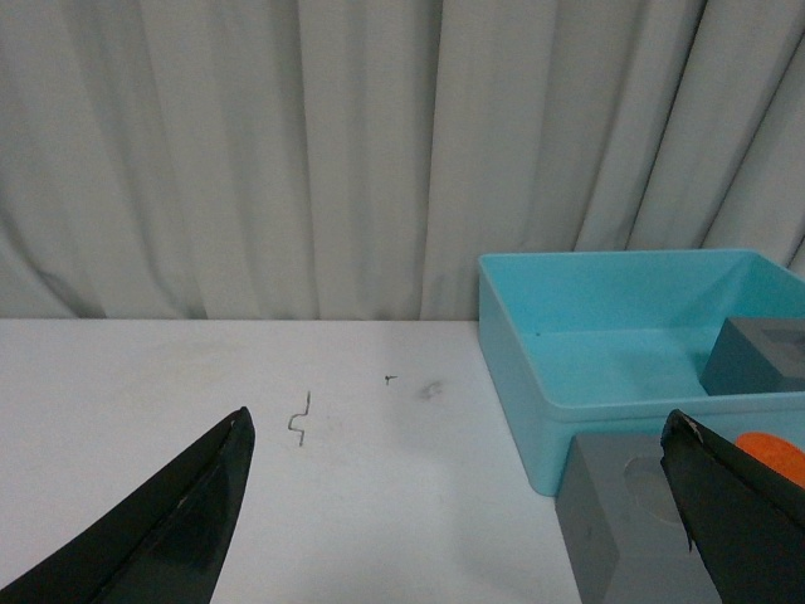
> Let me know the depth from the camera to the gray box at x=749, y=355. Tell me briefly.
Approximately 43.0 cm.
